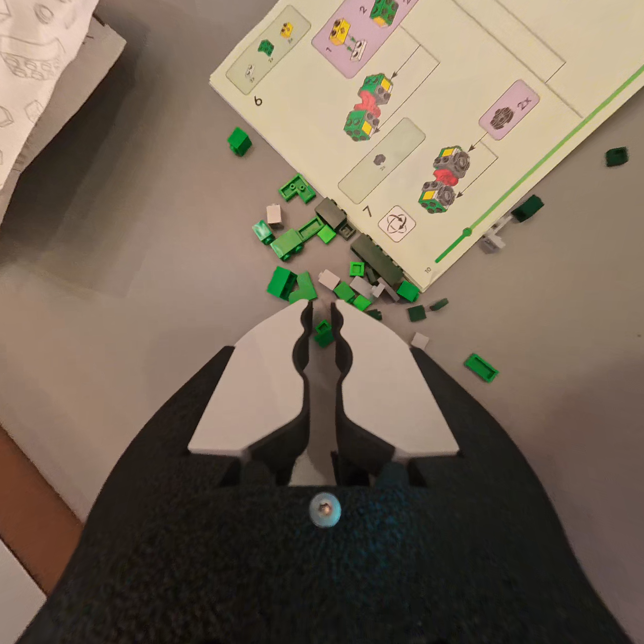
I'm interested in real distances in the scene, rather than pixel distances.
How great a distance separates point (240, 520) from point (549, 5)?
0.242 meters

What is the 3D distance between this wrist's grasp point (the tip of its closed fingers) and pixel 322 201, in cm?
5.8

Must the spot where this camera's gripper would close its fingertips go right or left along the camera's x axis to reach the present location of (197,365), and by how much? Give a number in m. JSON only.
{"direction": "left", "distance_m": 0.076}

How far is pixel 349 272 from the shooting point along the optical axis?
5.99 inches

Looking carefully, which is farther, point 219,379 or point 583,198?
point 583,198

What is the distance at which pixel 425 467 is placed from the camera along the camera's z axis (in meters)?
0.060

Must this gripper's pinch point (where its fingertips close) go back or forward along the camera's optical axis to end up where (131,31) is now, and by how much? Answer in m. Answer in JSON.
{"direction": "forward", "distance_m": 0.020}

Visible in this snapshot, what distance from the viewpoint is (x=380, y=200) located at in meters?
0.152

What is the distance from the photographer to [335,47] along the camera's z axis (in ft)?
0.502

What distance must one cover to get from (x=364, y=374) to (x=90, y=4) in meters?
0.197

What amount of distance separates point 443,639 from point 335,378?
12.1 cm

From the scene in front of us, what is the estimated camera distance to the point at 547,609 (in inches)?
1.54

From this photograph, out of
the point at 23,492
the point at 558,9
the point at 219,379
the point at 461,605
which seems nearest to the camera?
the point at 461,605

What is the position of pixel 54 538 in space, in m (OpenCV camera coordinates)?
(-0.154, 0.125, 0.156)

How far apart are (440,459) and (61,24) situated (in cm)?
23.5

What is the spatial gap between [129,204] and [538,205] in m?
0.231

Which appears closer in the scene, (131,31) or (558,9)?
(558,9)

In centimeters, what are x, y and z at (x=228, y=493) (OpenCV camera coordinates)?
(-1.8, 3.3, 5.2)

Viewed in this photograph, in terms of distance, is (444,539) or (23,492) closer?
(444,539)

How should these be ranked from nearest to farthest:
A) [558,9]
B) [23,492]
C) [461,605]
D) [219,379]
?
[461,605] → [219,379] → [558,9] → [23,492]

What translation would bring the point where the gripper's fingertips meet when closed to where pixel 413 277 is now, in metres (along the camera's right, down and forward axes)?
(0.050, -0.016, 0.005)

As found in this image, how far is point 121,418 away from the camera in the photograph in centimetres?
16.8

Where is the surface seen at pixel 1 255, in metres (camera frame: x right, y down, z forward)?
(-0.205, -0.042, 0.173)

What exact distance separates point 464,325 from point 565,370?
0.189ft

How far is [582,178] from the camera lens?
0.472 feet

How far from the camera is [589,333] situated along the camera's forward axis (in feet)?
0.474

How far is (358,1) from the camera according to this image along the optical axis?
0.150 meters
